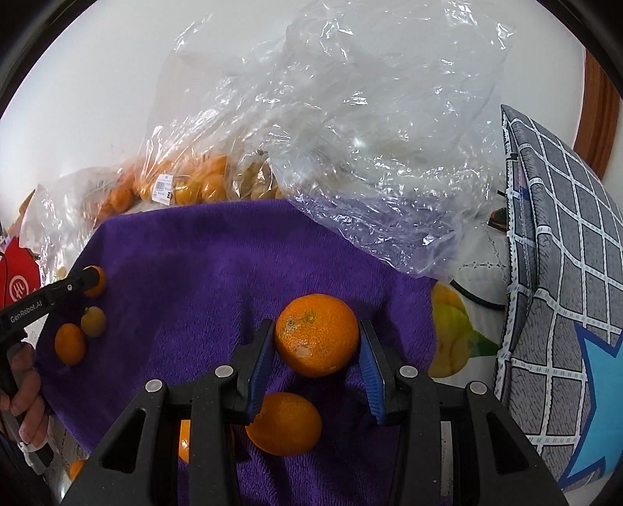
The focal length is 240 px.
Work out how far the surface at x=401, y=264 is from the camera's viewpoint. Answer in a sentence.

From the viewpoint of this photo, the surface at x=401, y=264 is 121 mm away.

is there a mandarin here
Yes or no?

yes

